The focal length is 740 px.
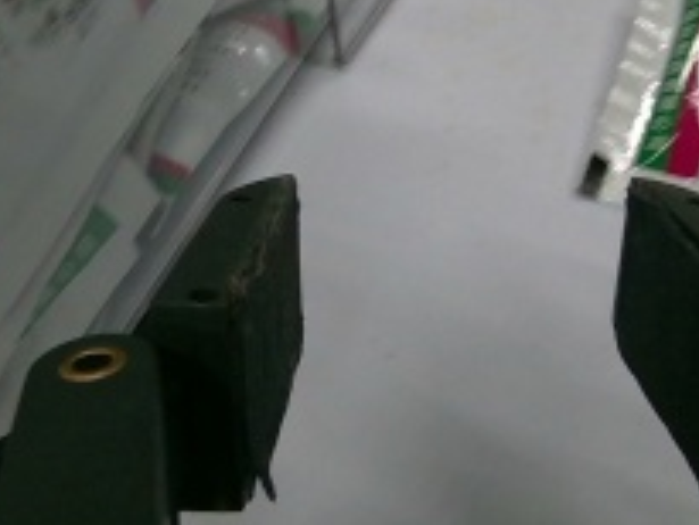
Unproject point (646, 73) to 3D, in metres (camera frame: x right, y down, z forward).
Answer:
(0.074, -0.047, 0.176)

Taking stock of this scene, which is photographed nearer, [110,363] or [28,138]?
[110,363]

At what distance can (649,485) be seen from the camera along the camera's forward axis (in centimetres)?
12.5

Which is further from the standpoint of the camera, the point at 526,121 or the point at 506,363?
the point at 526,121

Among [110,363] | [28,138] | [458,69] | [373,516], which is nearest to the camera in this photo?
[110,363]

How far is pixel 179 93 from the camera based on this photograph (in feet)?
0.499

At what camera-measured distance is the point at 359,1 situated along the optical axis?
19.1cm

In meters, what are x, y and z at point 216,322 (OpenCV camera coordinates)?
(-0.012, 0.006, 0.072)

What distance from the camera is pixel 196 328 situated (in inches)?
2.85

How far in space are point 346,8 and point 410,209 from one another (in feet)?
0.194

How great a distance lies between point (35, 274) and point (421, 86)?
102 mm

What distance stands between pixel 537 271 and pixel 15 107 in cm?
9.8

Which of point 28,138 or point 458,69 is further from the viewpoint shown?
point 458,69

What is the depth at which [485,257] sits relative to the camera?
0.500ft

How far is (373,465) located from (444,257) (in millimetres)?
45

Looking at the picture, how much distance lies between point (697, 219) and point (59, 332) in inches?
3.94

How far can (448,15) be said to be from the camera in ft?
0.637

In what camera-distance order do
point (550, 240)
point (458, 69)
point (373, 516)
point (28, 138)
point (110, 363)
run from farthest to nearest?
point (458, 69), point (550, 240), point (373, 516), point (28, 138), point (110, 363)

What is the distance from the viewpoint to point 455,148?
0.554 feet

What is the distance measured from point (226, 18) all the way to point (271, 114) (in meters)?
0.024

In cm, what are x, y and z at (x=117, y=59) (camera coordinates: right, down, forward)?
(-3.7, -3.2, 11.9)

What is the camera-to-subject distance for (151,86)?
12.9 cm

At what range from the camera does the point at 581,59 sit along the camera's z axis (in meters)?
0.181
